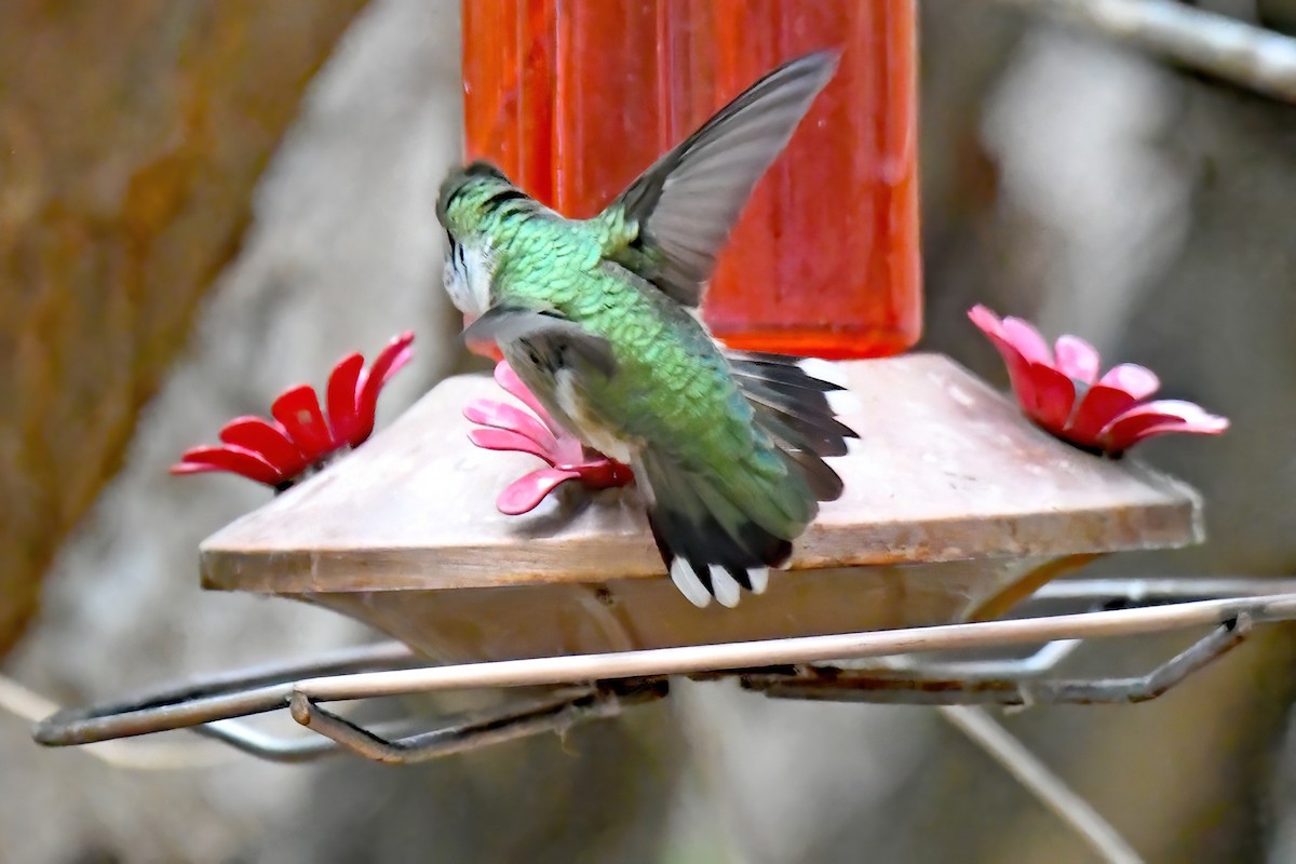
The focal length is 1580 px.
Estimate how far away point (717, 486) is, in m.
0.22
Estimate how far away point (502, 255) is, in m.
0.23
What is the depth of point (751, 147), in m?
0.22
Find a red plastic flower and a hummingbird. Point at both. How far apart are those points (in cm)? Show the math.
Red plastic flower: pixel (1084, 391), depth ~ 24.4 cm
Hummingbird: pixel (659, 339), depth ~ 22.6 cm
Difference in the image plane ~ 6.6 cm
Depth difference = 24.4 - 22.6 = 1.8 cm
Distance = sqrt(difference in the image plane**2 + depth difference**2) = sqrt(6.6**2 + 1.8**2) = 6.8 cm
